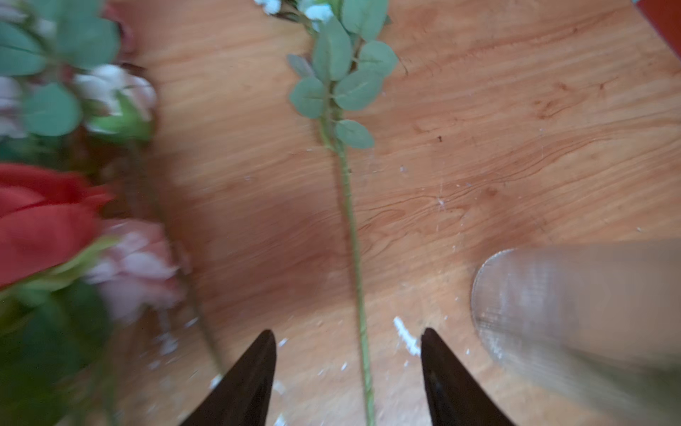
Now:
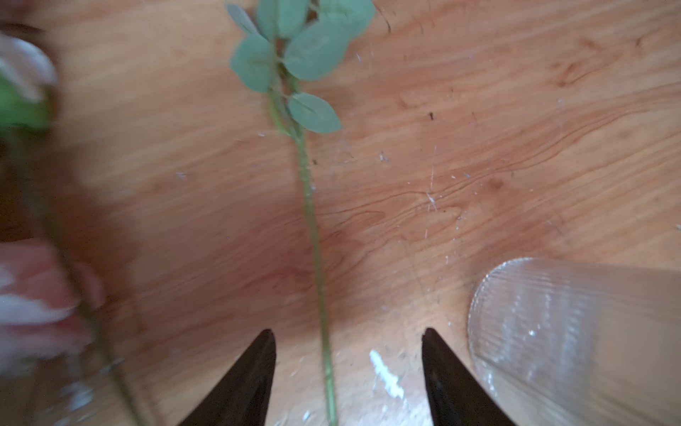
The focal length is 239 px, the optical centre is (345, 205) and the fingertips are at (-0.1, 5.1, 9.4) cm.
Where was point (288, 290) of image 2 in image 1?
[330, 268]
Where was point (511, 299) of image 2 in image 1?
[505, 281]
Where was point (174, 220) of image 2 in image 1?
[242, 212]
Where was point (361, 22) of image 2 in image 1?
[388, 68]
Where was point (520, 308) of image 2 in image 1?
[513, 287]
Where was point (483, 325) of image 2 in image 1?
[483, 300]
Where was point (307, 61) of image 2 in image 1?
[350, 97]
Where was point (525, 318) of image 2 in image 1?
[517, 295]
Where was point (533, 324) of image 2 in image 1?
[523, 299]
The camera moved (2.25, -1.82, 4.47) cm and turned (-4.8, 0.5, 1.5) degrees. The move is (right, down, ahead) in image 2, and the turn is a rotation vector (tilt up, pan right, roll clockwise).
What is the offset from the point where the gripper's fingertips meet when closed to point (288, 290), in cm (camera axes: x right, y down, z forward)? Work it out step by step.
Match in image 1: (330, 268)
Lens distortion: small
Corrected for the turn = (330, 268) rotated by (4.8, -0.5, -1.5) degrees = (330, 247)
Parallax in y = 247 − 290 = -43 px
Pixels from centre = 247 − 205 = 42 px
Depth = (focal length × move down − pixels from centre × move ahead) ÷ parallax = (239 × (-1.82) − 42 × 4.47) ÷ (-43) = (-434.98 − 187.74) ÷ (-43) = -622.72 ÷ (-43) = 14.5 cm
Right of the camera ≈ -3.5 cm
Down from the camera ≈ 4.9 cm
From the fingertips = (right, down, depth) − fingertips = (-3.5, 4.9, 14.5) − (-0.1, 5.1, 9.4) = (-3.4, -0.2, 5.1) cm
If I closed now, would that point be between the fingertips? no
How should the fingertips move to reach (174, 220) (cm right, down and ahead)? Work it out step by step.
Match in image 1: (242, 212)
Lens distortion: small
Corrected for the turn = (242, 212) rotated by (4.8, -0.5, -1.5) degrees = (239, 195)
Parallax in x = 239 − 174 = 65 px
Pixels from centre = 239 − 345 = -106 px
Depth = (focal length × move right − pixels from centre × move ahead) ÷ parallax = (239 × 2.25 − (-106) × 4.47) ÷ 65 = (537.75 − (-473.82)) ÷ 65 = 1011.57 ÷ 65 = 15.6 cm
Right of the camera = (x − centre x) × depth ÷ focal length = (174 − 345) × 15.6 ÷ 239 = -11.2 cm
Down from the camera = (y − centre y) × depth ÷ focal length = (220 − 205) × 15.6 ÷ 239 = 1.0 cm
From the fingertips = (right, down, depth) − fingertips = (-11.2, 1.0, 15.6) − (-0.1, 5.1, 9.4) = (-11.1, -4.1, 6.2) cm
If I closed now, would that point be between the fingertips? no
